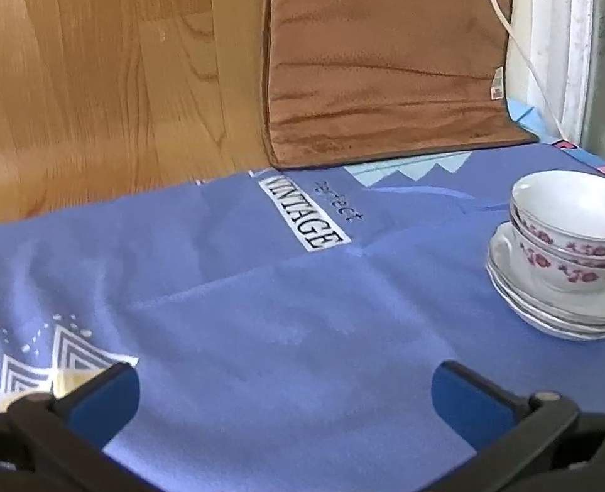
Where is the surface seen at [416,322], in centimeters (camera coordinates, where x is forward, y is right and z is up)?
(27.4, 6.9, -4.6)

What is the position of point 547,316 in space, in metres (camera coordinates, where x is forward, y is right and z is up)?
(0.235, 0.137, -0.038)

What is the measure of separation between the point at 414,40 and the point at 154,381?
53.0 cm

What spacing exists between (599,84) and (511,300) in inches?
22.37

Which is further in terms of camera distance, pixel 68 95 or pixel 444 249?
pixel 68 95

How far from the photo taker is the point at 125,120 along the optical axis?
0.525 meters

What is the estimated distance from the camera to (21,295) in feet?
1.063

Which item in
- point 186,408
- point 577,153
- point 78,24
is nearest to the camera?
point 186,408

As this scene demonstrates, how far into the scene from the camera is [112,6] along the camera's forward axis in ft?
1.491

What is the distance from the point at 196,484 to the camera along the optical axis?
190 mm

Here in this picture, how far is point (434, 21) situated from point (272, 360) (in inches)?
20.42

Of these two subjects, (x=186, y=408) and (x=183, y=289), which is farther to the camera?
(x=183, y=289)

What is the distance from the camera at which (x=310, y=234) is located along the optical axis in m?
0.384

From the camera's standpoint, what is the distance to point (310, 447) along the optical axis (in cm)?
20.8

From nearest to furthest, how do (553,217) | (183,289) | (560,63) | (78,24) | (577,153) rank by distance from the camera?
(553,217) → (183,289) → (78,24) → (577,153) → (560,63)

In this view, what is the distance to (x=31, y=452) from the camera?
2.86 inches

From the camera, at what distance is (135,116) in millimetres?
527

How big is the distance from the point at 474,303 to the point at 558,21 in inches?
23.07

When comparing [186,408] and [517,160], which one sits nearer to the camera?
[186,408]

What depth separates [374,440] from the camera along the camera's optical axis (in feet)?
0.685

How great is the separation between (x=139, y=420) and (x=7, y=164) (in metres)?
0.434

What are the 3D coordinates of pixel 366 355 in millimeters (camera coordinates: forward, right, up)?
(257, 36, -62)

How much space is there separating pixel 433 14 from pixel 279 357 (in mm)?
517
